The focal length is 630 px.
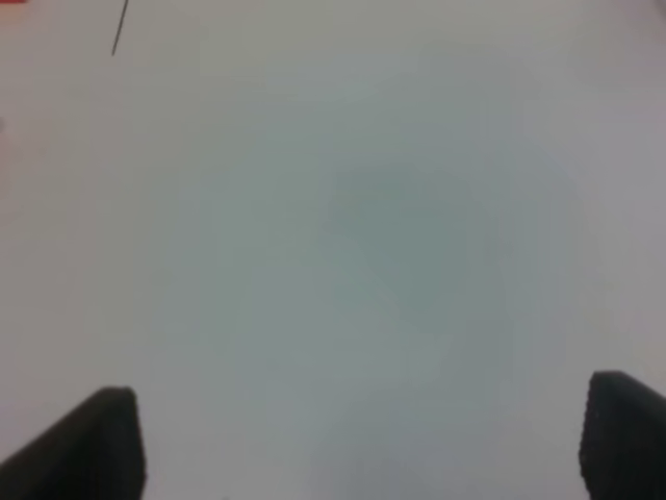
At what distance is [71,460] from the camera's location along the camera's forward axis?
9.2 centimetres

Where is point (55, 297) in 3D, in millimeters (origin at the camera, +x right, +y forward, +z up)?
(-175, 400, -29)

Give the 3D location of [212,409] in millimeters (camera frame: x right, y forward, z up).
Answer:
(-69, 359, -90)

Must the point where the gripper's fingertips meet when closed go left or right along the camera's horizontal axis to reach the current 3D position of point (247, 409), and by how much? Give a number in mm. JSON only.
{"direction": "left", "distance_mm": 52}

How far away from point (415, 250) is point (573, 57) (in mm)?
255

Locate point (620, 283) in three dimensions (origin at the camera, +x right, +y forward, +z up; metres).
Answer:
(0.185, 0.415, -0.021)

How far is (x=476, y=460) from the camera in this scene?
34.6 cm

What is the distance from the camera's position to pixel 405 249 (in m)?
0.43

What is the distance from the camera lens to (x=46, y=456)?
0.09 metres

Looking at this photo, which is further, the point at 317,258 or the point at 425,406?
the point at 317,258

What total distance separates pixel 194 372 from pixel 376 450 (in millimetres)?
114

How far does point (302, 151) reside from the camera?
479 mm

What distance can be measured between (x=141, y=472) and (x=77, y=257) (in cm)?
32.9

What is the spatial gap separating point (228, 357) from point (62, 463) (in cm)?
29.1

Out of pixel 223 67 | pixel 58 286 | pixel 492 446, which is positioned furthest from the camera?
pixel 223 67

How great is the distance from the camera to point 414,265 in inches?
16.55

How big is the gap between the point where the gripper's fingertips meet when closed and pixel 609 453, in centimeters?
4.6

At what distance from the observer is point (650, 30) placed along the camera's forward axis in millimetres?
575

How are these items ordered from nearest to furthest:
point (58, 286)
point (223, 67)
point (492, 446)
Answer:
point (492, 446), point (58, 286), point (223, 67)

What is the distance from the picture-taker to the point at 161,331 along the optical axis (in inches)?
15.25

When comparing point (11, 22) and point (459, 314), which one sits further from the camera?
point (11, 22)

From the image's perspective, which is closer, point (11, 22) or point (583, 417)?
point (583, 417)

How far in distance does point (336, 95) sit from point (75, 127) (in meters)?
0.20

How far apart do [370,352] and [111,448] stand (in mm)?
285

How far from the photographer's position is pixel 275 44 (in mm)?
553

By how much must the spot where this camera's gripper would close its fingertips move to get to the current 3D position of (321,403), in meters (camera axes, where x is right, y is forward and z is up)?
(-0.011, 0.243, -0.057)

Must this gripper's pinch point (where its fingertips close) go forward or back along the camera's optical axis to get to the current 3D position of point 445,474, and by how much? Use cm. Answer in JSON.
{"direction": "forward", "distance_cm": 22.1}
